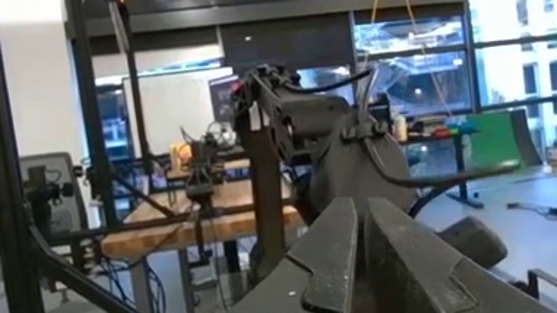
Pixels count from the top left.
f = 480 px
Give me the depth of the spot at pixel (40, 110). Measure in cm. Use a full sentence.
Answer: In this image, the depth of the spot at pixel (40, 110) is roughly 370.5 centimeters.
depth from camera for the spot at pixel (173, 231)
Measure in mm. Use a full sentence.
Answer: The spot at pixel (173, 231) is at a depth of 1739 millimeters.
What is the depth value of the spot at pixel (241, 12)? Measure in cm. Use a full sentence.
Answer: The estimated depth of the spot at pixel (241, 12) from the camera is 469.9 centimeters.
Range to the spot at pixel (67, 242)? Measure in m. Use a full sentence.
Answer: The estimated depth of the spot at pixel (67, 242) from the camera is 1.801 meters.
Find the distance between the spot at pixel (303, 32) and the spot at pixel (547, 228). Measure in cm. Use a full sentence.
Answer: Measured point to point, the spot at pixel (303, 32) and the spot at pixel (547, 228) are 281.8 centimeters apart.
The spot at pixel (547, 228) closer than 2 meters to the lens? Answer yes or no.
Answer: no
